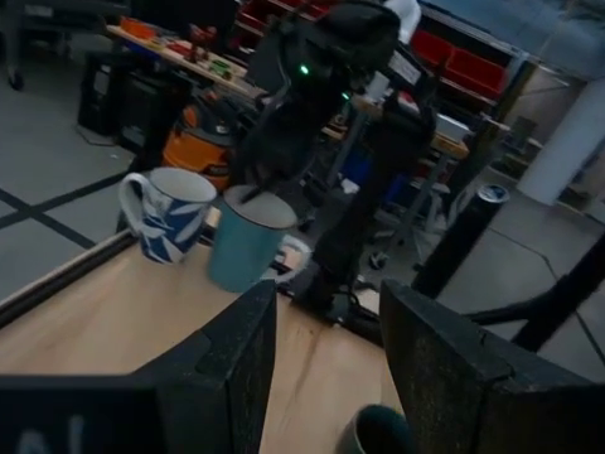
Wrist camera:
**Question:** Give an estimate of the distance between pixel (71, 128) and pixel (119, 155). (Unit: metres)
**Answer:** 0.440 m

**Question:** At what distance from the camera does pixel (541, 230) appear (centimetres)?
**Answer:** 495.4 cm

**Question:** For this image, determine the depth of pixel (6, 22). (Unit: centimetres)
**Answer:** 303.0 cm

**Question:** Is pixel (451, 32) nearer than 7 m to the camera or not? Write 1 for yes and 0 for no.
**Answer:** 1

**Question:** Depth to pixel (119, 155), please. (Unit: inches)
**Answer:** 114.1 in

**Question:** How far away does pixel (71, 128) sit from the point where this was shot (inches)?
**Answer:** 116.2 in

